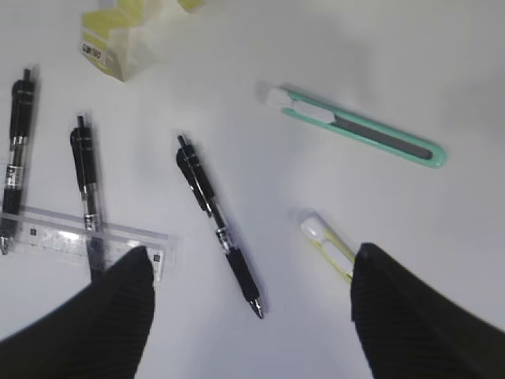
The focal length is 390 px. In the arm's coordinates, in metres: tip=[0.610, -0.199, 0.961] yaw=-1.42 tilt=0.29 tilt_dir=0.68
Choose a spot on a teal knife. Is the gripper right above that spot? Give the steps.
Teal knife: at (363, 129)
Going straight down, the gripper lands at: (280, 169)
Gap right in the picture ≈ 0.057 m
Gap up in the picture ≈ 0.030 m
Picture right, in the arm's axes = (cos(yaw), sin(yaw)) = (cos(-1.42), sin(-1.42)) = (0.150, -0.989)
Picture up, in the arm's axes = (-sin(yaw), cos(yaw)) = (0.989, 0.150)
Move = gap right * picture right + gap up * picture up = 0.057 * (0.150, -0.989) + 0.030 * (0.989, 0.150) = (0.038, -0.052) m
Target = tip + move = (0.610, -0.199) + (0.038, -0.052) = (0.648, -0.251) m
Distance to move = sqrt(0.038^2 + (-0.052)^2) = 0.064 m
Lined up (within 0.02 m)? 0.064 >= 0.02, so no
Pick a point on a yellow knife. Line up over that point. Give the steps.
Yellow knife: at (328, 240)
Going straight down, the gripper lands at: (280, 169)
Gap right in the picture ≈ 0.035 m
Gap up in the picture ≈ -0.047 m
Picture right, in the arm's axes = (cos(yaw), sin(yaw)) = (cos(-1.42), sin(-1.42)) = (0.150, -0.989)
Picture up, in the arm's axes = (-sin(yaw), cos(yaw)) = (0.989, 0.150)
Move = gap right * picture right + gap up * picture up = 0.035 * (0.150, -0.989) + (-0.047) * (0.989, 0.150) = (-0.041, -0.042) m
Target = tip + move = (0.610, -0.199) + (-0.041, -0.042) = (0.569, -0.241) m
Distance to move = sqrt((-0.041)^2 + (-0.042)^2) = 0.059 m
Lined up to begin with (within 0.02 m)? 0.059 >= 0.02, so no
